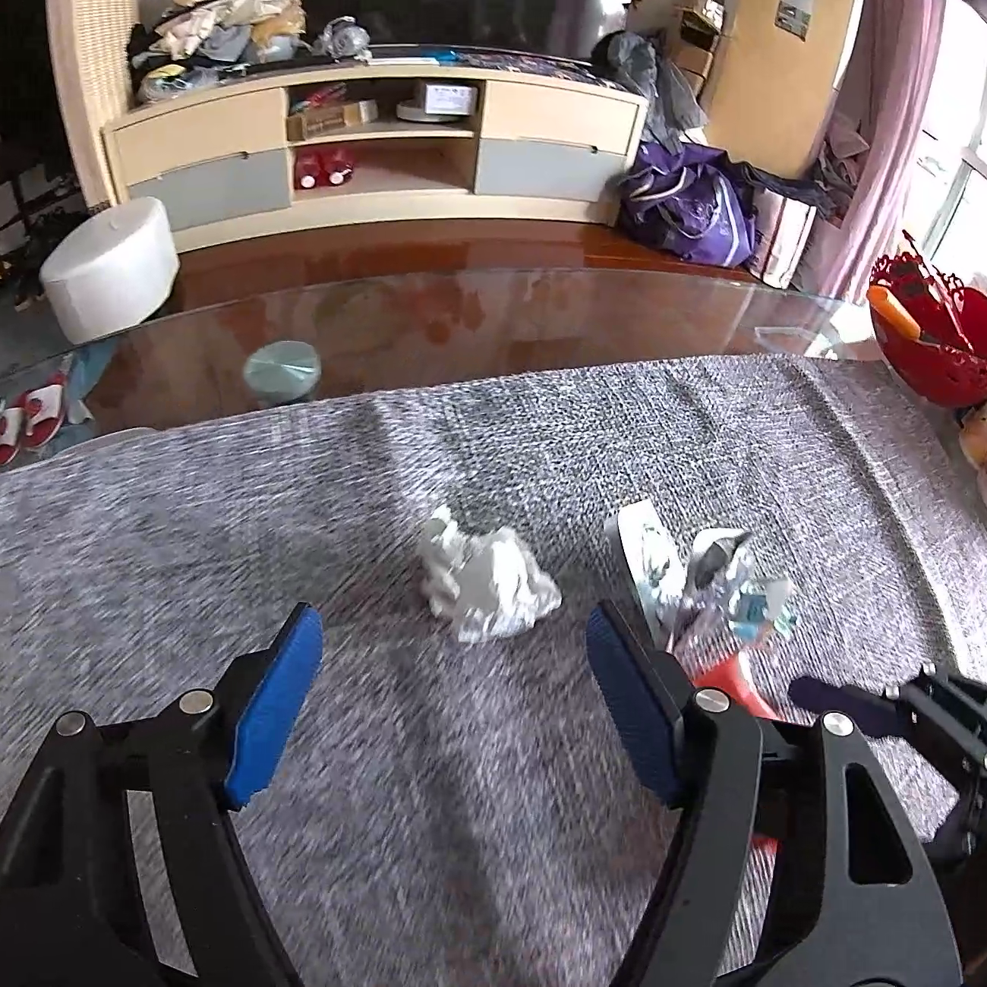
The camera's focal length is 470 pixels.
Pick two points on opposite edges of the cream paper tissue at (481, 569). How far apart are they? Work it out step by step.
True span ≈ 3.8 cm
Opposite edges: (430, 609), (521, 540)
Apparent span = √((521 − 430)² + (609 − 540)²) = 114 px
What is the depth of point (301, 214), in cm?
106.5
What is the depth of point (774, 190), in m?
1.05
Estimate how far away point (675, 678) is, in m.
0.08
